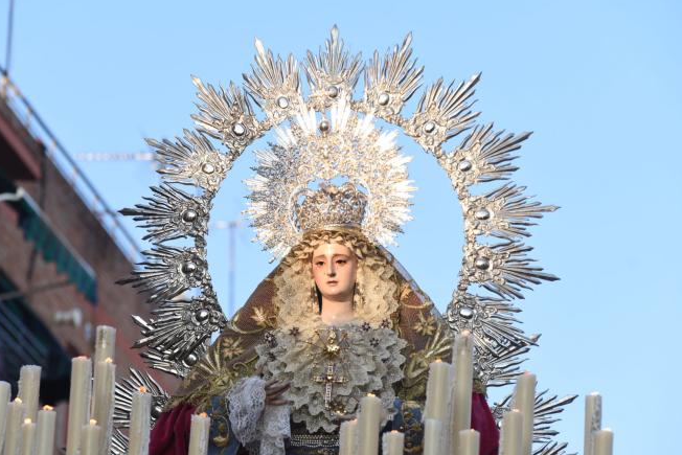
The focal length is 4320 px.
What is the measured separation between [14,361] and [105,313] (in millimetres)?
6837

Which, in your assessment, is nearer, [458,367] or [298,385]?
[458,367]

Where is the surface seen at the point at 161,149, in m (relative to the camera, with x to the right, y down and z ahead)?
(-0.63, -0.27, 15.09)

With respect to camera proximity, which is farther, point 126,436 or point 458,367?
point 126,436

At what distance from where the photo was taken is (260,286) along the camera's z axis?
1499 centimetres

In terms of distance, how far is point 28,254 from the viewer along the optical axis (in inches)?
1340

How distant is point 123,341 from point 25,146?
6.66 meters

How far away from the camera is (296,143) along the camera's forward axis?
1500cm

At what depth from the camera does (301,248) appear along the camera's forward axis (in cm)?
1491

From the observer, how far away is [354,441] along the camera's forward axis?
33.6 ft

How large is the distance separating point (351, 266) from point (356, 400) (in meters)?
0.79

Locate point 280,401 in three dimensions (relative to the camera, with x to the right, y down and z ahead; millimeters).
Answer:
(-194, 561, 13952)

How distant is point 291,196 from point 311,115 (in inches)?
11.4

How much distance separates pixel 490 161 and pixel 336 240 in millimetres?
591

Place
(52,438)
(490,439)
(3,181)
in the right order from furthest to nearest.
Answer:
(3,181) → (490,439) → (52,438)

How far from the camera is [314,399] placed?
14069 millimetres

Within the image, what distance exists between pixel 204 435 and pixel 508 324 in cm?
405

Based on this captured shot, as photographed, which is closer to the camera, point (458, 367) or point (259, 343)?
point (458, 367)

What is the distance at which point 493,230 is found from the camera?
14.7 metres

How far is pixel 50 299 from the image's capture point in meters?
34.5

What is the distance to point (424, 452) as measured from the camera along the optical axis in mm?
9914

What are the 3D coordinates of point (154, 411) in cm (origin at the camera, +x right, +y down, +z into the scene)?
(-65, 64, 1503)

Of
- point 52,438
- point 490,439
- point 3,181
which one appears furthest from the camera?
point 3,181
